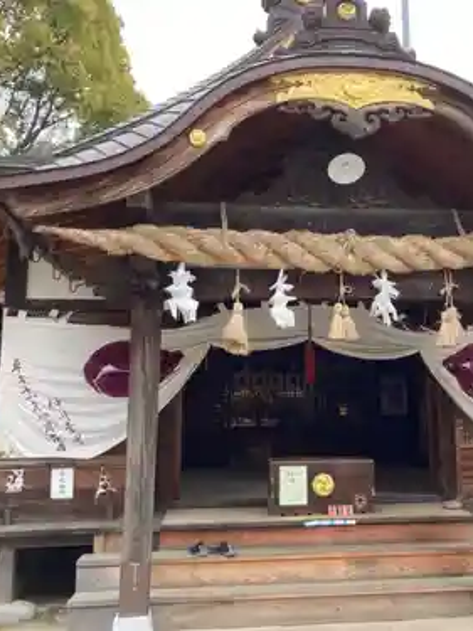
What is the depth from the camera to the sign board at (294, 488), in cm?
669.5
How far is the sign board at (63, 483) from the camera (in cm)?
693.8
